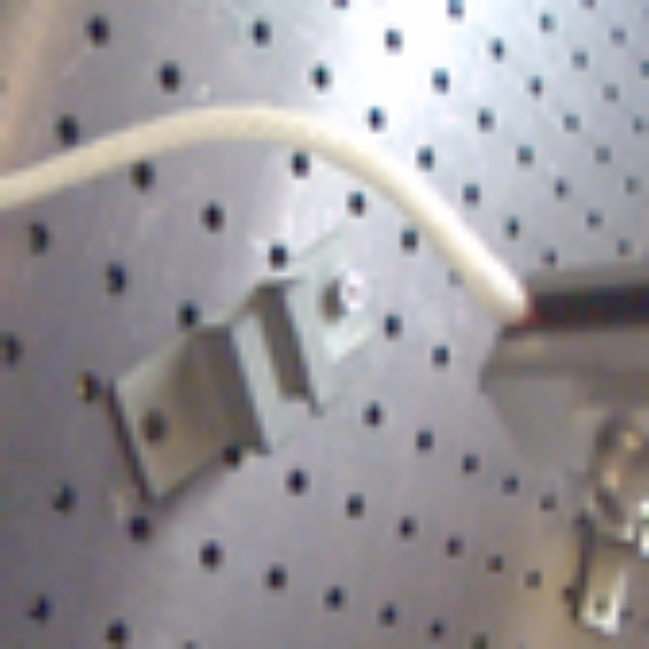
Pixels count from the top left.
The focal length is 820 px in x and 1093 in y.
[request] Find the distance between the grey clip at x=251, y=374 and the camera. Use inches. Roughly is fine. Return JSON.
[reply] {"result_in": 9}
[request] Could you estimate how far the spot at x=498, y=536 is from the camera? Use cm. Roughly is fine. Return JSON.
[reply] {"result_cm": 32}
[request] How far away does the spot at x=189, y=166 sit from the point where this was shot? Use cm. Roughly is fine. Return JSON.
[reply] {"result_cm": 24}
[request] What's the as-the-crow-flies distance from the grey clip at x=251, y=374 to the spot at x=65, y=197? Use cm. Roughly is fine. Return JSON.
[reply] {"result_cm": 7}
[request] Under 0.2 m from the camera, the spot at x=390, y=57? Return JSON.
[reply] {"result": false}
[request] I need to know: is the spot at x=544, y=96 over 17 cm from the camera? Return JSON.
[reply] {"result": true}
